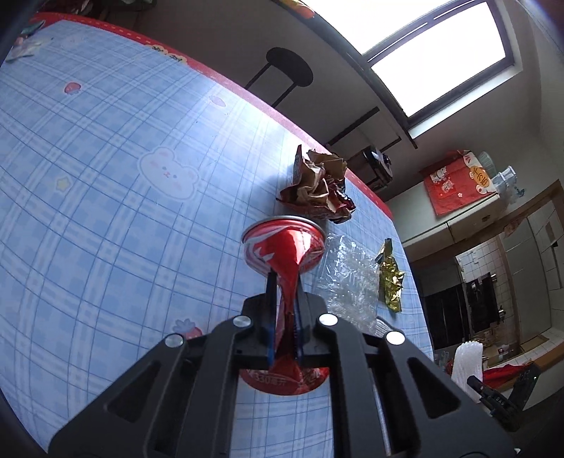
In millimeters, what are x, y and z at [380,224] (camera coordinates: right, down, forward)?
(245, -6, 504)

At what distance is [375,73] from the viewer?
40.73 inches

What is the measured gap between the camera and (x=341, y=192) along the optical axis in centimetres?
29.7

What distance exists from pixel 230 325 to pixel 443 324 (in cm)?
364.2

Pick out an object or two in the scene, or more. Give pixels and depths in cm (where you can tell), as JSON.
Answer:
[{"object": "blue checked table", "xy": [105, 176], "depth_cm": 13.8}, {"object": "brown wrapper", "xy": [318, 185], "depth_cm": 26.8}, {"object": "crushed red can", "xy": [282, 246]}]

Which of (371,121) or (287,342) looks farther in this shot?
(371,121)

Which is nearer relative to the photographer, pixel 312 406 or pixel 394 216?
pixel 312 406

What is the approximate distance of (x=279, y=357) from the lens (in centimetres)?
7.7

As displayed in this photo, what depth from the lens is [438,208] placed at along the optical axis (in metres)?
1.330

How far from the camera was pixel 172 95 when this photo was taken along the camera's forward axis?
8.91 inches

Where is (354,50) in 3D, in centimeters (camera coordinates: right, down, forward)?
(41.4, -100.8, 88.2)

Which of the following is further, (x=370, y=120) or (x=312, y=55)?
(x=370, y=120)

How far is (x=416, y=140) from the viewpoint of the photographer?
1.329 metres

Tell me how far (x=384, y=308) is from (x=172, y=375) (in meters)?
0.397

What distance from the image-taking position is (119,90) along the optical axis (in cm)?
16.9

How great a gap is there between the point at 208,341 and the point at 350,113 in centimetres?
141.1

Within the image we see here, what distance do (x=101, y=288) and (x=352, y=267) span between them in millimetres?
276

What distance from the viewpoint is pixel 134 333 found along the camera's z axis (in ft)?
0.369
